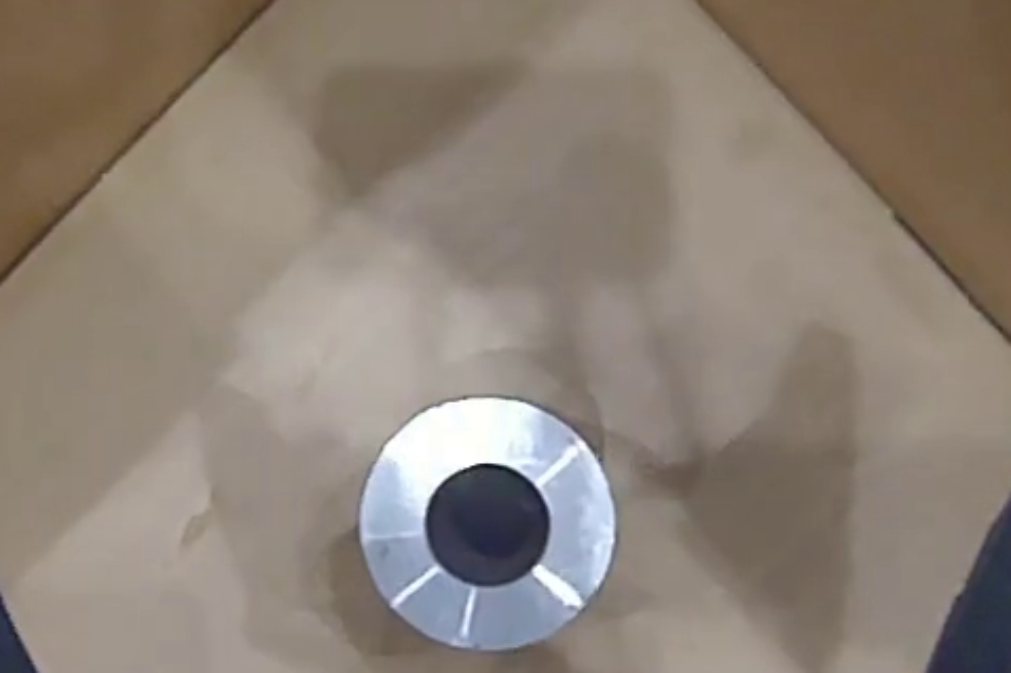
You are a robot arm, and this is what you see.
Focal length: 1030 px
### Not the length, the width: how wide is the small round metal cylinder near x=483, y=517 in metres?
Maybe 0.038 meters.

